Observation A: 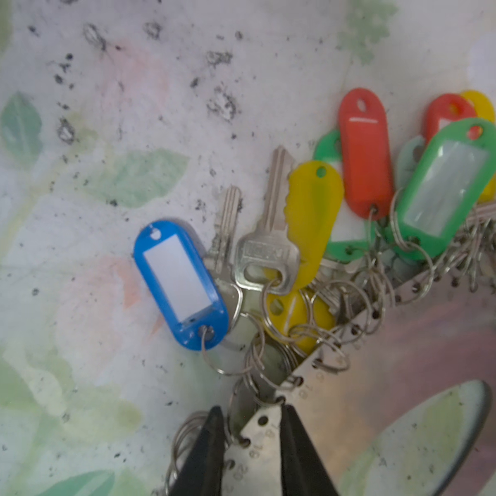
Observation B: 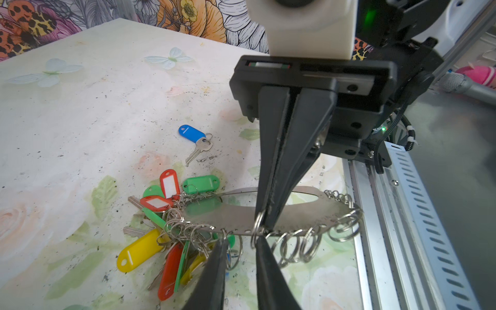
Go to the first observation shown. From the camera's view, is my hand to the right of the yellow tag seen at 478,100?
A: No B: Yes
A
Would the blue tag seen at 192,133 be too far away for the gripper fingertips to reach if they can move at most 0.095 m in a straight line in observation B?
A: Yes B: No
A
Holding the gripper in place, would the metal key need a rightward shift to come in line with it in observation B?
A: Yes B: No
A
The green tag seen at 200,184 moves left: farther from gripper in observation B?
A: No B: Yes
B
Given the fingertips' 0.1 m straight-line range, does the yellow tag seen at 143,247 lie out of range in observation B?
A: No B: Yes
B
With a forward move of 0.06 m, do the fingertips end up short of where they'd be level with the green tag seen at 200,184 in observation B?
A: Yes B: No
A
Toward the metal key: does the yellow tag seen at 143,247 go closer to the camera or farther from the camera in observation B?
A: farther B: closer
A
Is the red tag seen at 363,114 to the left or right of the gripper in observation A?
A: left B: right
B
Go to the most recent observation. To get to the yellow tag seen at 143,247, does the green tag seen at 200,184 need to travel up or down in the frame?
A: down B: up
A
